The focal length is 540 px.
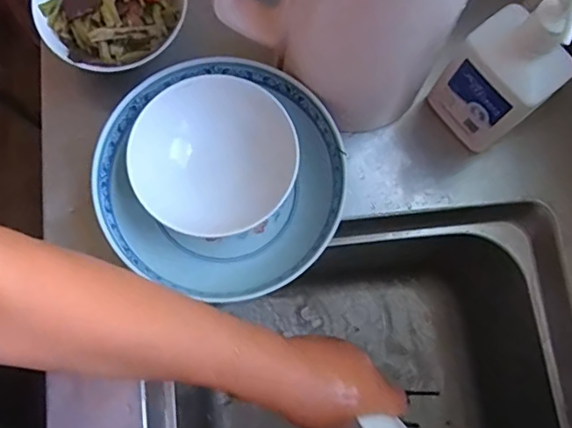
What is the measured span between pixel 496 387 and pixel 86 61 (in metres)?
0.629

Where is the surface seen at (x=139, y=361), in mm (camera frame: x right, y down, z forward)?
(-95, 95, 345)

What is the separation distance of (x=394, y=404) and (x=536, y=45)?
1.009ft

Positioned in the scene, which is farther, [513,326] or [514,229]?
[513,326]

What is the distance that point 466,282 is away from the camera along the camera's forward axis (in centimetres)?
70.8

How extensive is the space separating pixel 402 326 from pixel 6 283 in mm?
552

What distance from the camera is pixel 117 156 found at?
1.632 feet

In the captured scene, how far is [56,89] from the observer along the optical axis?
57.0cm

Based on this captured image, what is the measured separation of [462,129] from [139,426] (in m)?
0.417

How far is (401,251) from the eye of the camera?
0.713 m

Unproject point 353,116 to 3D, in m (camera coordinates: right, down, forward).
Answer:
(0.068, -0.098, 0.546)

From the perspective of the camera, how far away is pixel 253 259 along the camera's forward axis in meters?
0.512

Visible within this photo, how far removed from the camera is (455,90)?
0.509 metres

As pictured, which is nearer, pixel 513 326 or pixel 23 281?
pixel 23 281

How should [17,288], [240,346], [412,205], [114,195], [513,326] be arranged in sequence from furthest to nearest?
[513,326] → [412,205] → [114,195] → [240,346] → [17,288]

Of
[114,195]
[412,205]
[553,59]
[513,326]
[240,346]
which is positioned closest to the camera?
[240,346]

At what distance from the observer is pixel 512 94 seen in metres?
0.449

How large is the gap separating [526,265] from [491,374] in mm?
226

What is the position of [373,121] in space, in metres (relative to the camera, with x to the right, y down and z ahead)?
(0.089, -0.094, 0.553)

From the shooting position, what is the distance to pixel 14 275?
282 millimetres

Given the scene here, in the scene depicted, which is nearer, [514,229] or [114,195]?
[114,195]

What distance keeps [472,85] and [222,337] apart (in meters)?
0.308

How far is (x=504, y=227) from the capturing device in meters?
0.564
